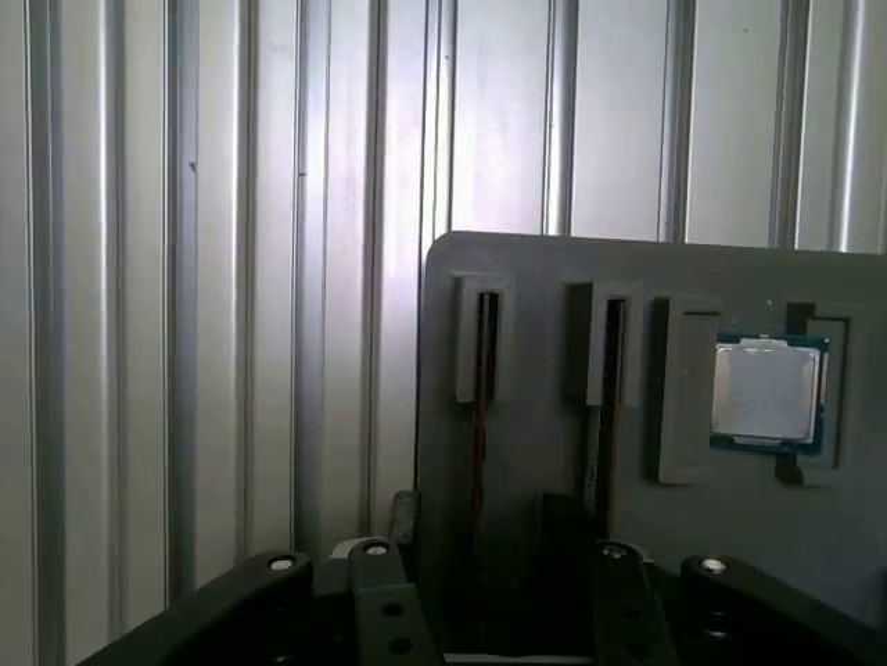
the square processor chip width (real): 1.3 inches
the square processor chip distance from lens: 6.7 inches
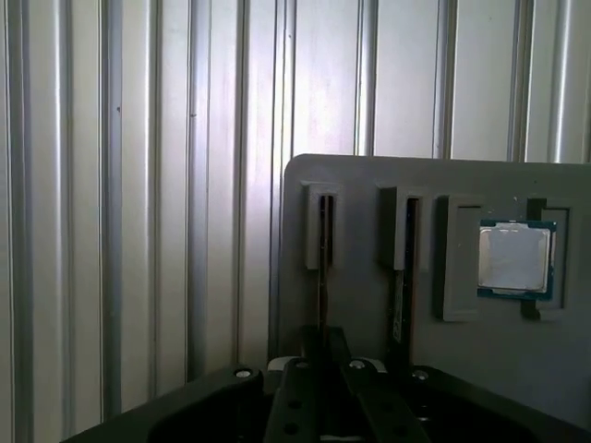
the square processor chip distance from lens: 6.6 inches
